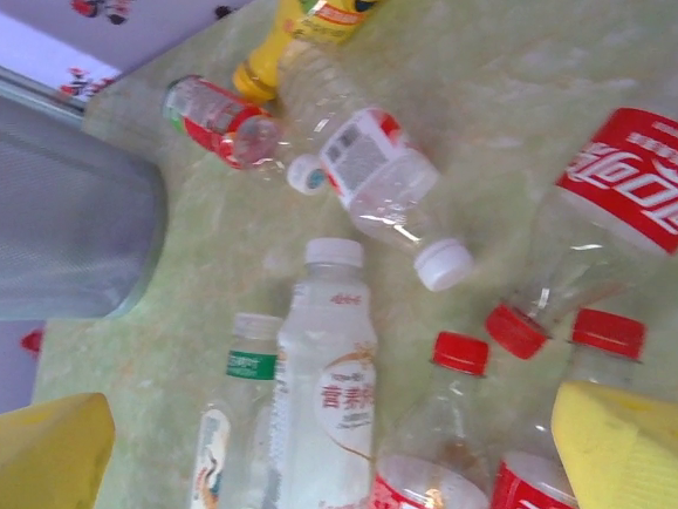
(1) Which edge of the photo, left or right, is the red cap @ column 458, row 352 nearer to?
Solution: right
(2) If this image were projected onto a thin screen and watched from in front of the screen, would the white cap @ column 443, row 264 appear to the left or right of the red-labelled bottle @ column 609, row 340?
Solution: left
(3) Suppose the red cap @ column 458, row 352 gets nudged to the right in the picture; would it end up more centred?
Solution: no
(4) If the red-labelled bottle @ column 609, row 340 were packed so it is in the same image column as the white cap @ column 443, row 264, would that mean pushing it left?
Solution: yes
